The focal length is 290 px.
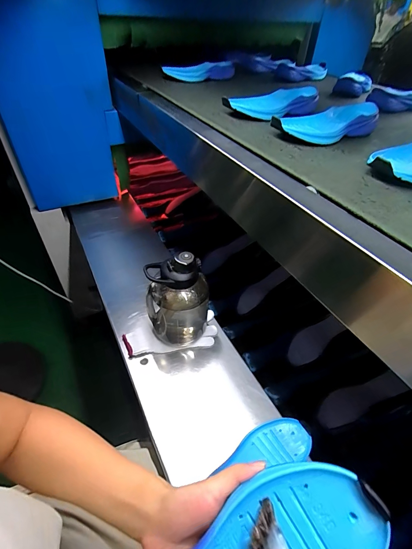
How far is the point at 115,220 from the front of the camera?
37.58 inches

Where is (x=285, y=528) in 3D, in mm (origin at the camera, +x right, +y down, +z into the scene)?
(64, 205, 232)

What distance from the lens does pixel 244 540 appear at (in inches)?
9.14

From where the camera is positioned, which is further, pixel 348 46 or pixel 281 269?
pixel 348 46

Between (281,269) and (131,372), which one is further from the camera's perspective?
(281,269)

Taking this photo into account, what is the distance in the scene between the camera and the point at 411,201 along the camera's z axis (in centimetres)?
37.6

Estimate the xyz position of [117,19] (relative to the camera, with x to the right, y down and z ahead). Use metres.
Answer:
(-0.224, -0.644, 0.729)

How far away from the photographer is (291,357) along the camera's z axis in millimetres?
693

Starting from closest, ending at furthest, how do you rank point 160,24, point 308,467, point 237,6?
point 308,467 → point 160,24 → point 237,6

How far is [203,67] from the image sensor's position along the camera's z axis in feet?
2.720

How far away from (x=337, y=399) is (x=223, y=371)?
0.241 meters

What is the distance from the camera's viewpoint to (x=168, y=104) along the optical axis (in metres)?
0.628

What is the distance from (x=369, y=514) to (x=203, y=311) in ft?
1.634

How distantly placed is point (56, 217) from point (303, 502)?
993mm

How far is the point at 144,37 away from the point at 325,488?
1.062 meters

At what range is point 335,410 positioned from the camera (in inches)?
22.74

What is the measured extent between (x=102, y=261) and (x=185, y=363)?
399mm

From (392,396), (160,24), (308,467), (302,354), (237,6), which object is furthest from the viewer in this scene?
(237,6)

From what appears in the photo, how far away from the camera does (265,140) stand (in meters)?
0.528

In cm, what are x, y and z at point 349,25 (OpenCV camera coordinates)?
(55.7, -96.4, 111.7)

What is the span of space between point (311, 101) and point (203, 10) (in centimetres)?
51.5

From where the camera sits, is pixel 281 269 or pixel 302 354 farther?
pixel 281 269

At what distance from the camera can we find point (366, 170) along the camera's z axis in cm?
44.8
